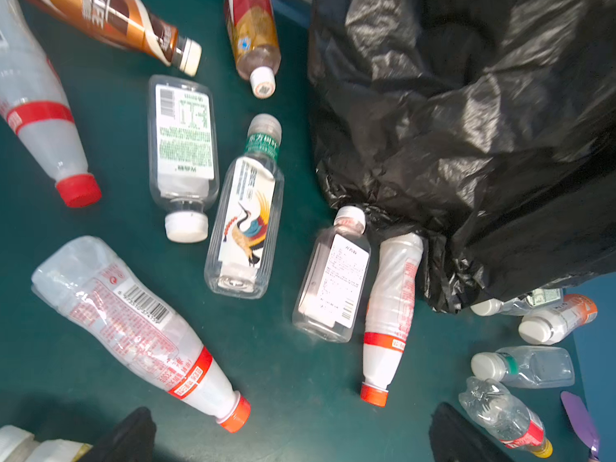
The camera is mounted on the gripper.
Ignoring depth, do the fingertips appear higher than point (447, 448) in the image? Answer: yes
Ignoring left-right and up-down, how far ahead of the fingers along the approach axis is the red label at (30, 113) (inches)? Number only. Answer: 7.3
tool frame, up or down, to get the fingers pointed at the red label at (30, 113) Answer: up
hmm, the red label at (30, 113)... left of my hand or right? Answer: left
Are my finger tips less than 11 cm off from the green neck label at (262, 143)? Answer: no
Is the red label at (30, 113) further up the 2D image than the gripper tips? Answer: yes
